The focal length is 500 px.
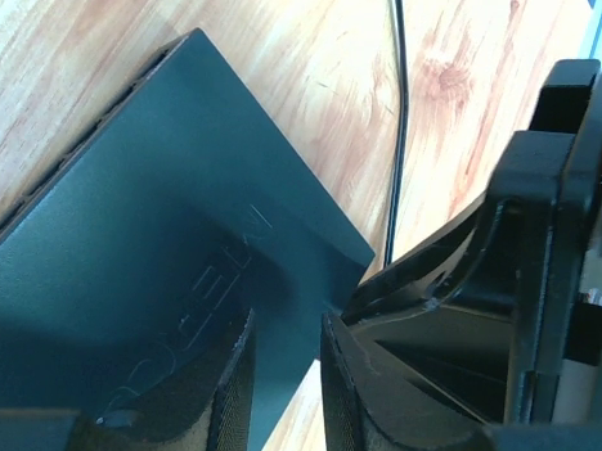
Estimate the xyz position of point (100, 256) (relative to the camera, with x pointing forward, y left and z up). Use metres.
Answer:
(0.121, 0.049, -0.008)

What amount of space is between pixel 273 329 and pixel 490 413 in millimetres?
68

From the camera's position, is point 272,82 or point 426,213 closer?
point 272,82

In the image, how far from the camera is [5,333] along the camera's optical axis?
0.108 m

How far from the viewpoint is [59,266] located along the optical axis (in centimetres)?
11.5

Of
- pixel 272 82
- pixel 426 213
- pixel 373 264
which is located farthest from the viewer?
pixel 426 213

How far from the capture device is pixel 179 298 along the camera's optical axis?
0.135m

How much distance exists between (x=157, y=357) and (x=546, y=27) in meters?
0.315

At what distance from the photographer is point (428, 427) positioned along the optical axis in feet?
0.223

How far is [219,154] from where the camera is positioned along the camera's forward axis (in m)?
0.142

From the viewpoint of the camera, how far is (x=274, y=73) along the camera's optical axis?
18.6cm

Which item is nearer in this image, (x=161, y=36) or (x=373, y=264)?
(x=161, y=36)

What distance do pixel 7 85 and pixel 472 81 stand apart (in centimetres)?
22.2

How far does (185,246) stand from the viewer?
0.446 feet

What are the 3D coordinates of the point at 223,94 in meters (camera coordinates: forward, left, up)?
(0.142, 0.022, 0.037)

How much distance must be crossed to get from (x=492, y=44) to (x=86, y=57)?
0.730 feet

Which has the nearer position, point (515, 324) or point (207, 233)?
point (515, 324)

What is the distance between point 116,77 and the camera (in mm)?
148

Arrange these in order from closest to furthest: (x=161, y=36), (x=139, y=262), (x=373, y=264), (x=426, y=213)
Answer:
(x=139, y=262), (x=161, y=36), (x=373, y=264), (x=426, y=213)

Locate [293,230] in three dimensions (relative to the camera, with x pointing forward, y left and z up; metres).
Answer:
(0.161, 0.002, -0.002)

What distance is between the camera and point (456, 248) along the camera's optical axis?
14.9cm

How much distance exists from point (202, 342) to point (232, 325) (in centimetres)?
1.8
